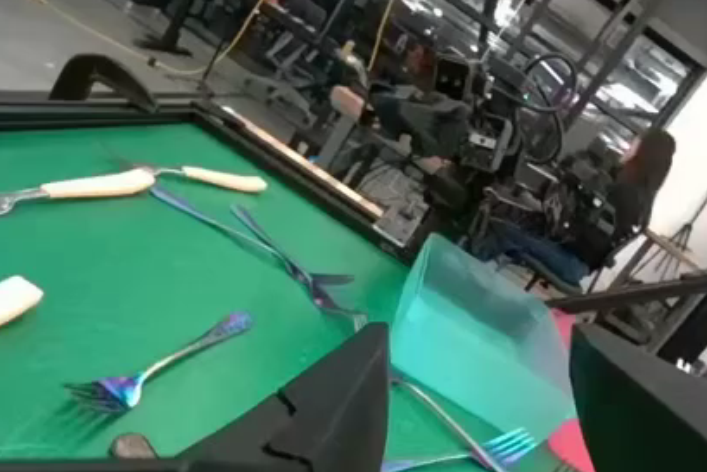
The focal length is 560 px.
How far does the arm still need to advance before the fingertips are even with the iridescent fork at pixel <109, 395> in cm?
Looks like 14.5 cm.
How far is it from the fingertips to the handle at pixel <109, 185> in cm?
Something like 44.7 cm.
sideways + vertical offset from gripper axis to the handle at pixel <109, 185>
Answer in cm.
Aligning the claw with the handle at pixel <109, 185> in the gripper's own frame takes 27.4 cm to the left and 5.0 cm down.
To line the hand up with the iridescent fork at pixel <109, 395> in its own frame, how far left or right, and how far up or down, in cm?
Shift 17.4 cm to the left and 11.1 cm down.
